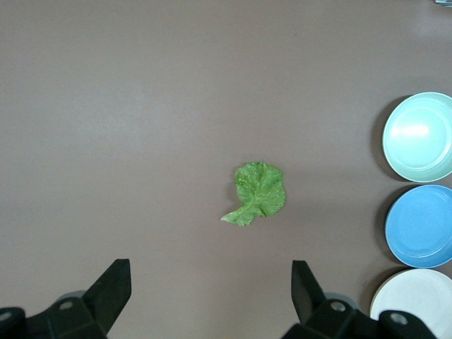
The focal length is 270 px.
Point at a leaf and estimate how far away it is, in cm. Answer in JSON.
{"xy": [261, 193], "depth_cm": 61.5}
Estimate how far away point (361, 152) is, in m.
0.626
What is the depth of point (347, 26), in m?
0.596
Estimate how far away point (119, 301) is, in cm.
13.6
